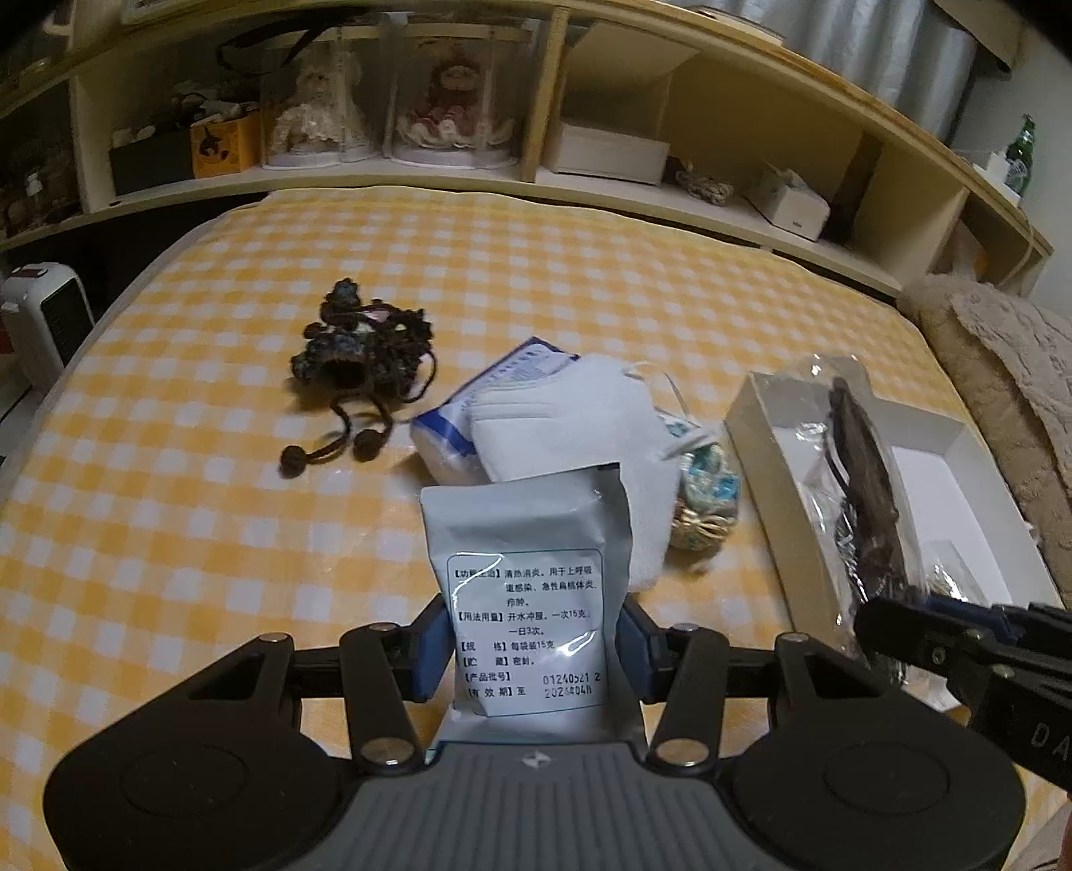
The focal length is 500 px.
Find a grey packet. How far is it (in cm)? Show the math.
Location: (530, 561)
Endpoints: (451, 616), (620, 607)
Apparent size = sqrt((620 - 451)^2 + (616 - 607)^2) = 169 px
Actual size: about 4.8 cm
Distance = focal length * actual size / apparent size = 500 * 4.8 / 169 = 14.2 cm
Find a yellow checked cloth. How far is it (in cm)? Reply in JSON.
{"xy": [158, 543], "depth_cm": 22.3}
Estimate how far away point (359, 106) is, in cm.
52.9
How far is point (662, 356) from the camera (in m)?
0.41
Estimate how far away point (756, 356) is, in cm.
44.6
